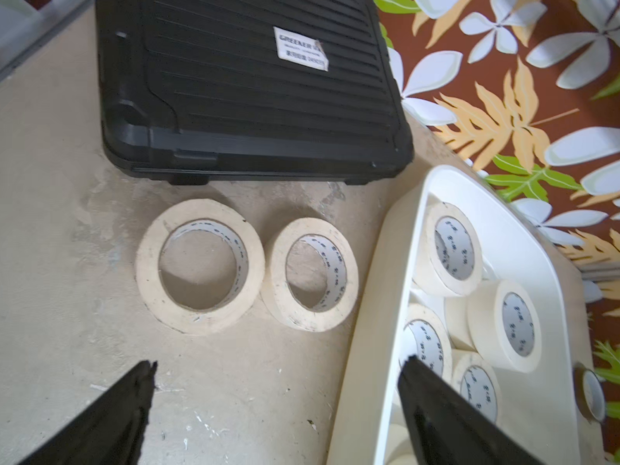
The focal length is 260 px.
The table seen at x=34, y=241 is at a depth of 19.4 cm.
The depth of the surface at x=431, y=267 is 33.3 cm.
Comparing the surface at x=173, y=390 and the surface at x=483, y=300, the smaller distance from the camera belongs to the surface at x=173, y=390.
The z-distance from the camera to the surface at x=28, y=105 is 20.8 cm.
